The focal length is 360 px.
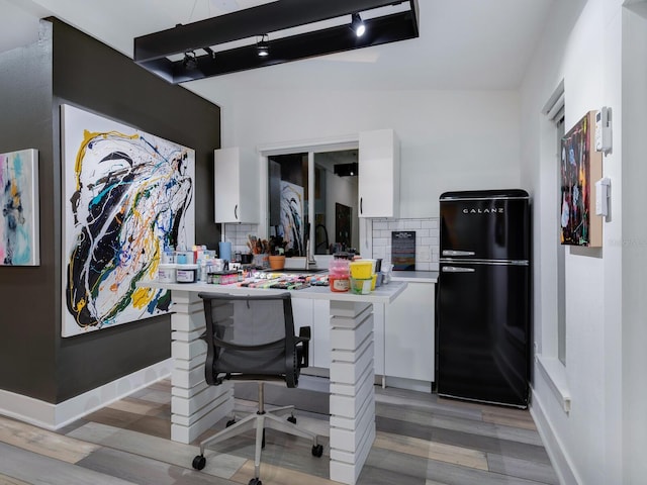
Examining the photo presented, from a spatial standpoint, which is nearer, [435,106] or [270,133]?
[435,106]

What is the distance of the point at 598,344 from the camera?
1.47 m

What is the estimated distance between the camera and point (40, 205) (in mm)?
2566

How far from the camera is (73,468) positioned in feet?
6.77

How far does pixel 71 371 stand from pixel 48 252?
0.87 m

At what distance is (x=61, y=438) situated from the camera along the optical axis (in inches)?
93.8

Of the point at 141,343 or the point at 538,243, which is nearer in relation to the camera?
the point at 538,243

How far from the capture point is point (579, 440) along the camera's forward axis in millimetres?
1692

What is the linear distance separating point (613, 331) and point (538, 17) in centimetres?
202

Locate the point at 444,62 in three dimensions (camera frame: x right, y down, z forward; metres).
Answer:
(0.98, -1.46, 2.94)

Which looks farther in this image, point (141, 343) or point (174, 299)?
point (141, 343)

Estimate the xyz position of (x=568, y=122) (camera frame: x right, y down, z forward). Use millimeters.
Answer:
(1278, -625, 1895)

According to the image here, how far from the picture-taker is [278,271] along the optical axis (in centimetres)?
380

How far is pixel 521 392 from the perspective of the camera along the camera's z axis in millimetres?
2742

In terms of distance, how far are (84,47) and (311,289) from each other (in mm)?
2486

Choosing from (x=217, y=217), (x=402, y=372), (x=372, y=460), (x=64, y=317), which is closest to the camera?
(x=372, y=460)

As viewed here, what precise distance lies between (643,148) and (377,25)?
120 centimetres

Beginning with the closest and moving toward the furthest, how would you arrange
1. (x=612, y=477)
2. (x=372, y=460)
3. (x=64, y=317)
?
(x=612, y=477)
(x=372, y=460)
(x=64, y=317)

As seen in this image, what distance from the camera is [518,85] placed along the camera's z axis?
10.5 feet

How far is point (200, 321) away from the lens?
2.36m

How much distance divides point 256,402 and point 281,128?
284cm

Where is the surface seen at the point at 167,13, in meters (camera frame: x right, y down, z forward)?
(-1.12, -1.64, 2.60)

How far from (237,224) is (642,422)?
3869mm
